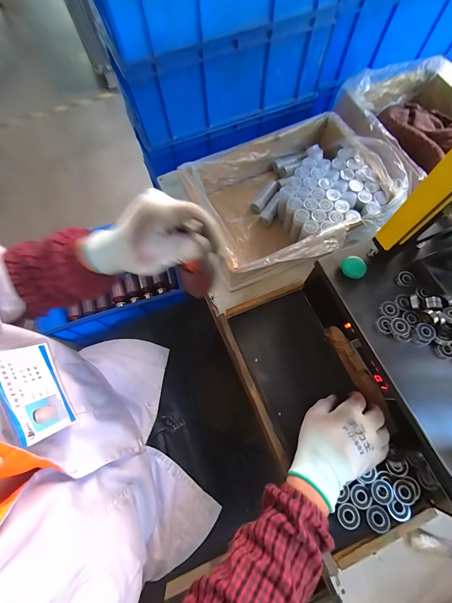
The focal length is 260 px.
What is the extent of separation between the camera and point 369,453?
35.0 centimetres

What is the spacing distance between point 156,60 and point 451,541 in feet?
3.003

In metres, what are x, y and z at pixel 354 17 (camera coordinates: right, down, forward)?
(0.284, -0.628, 0.566)

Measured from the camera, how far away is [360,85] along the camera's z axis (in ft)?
1.763

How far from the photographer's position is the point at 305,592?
0.272 m

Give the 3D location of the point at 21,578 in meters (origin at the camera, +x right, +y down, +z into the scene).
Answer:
(-0.133, 0.179, 0.167)

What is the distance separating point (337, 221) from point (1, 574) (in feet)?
1.880

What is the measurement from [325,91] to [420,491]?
93.4cm

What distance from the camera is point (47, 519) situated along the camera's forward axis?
0.198 m

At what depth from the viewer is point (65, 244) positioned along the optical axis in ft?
0.990

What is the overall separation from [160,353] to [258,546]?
0.354 meters

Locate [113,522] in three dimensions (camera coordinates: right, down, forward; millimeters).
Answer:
(-109, 214, 248)

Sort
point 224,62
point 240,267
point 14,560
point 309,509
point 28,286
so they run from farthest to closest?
point 224,62
point 240,267
point 28,286
point 309,509
point 14,560

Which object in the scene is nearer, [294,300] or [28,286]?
[28,286]

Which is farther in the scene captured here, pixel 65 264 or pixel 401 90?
pixel 401 90

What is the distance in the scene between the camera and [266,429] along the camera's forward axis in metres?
0.414

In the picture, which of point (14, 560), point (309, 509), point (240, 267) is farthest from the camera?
point (240, 267)

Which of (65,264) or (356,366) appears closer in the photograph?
(65,264)

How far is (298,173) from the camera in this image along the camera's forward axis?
20.28 inches

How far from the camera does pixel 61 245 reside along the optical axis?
30.0 centimetres

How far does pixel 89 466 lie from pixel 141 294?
72.7cm

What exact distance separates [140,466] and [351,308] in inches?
14.66

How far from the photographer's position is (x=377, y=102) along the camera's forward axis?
1.957ft
